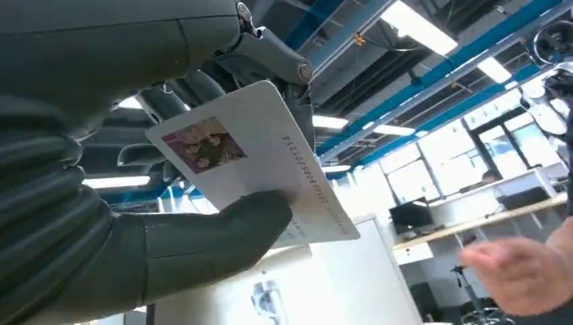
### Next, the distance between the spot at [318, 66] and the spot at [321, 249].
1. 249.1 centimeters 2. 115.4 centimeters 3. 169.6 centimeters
1

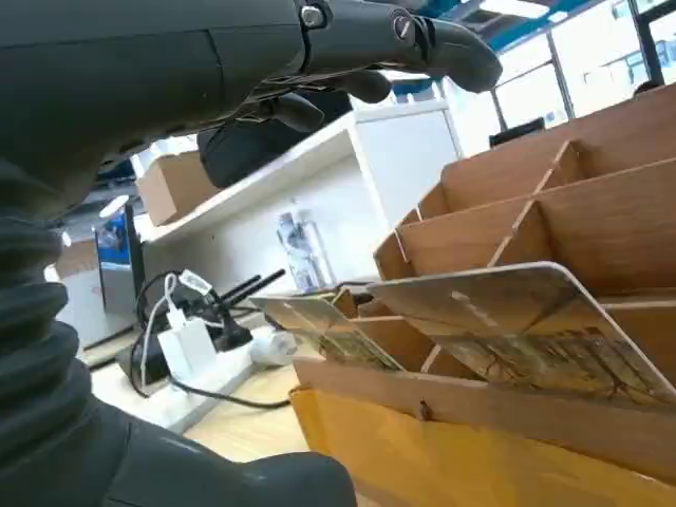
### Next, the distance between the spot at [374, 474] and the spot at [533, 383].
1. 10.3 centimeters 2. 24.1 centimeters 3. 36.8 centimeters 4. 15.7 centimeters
1

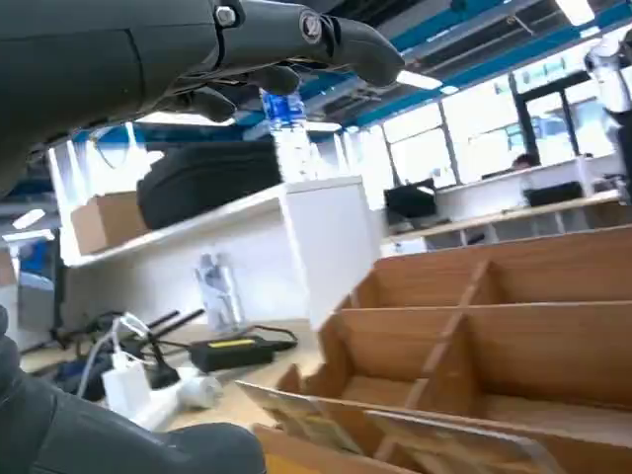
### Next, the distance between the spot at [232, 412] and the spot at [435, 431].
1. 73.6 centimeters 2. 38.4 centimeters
2

